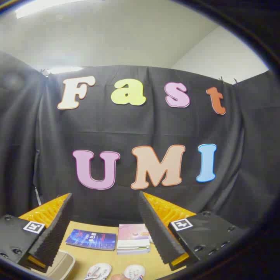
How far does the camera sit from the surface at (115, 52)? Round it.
51 in
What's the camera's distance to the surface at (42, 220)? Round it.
2 in
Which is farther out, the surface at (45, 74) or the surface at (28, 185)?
The surface at (45, 74)
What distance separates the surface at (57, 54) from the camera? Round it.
37 in
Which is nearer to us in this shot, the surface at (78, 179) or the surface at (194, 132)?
The surface at (78, 179)
